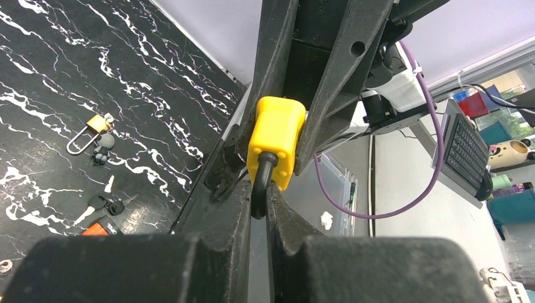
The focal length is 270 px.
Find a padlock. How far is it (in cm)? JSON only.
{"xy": [97, 124], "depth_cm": 46.3}
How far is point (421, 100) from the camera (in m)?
0.45
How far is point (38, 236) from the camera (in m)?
0.37
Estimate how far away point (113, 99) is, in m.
0.51
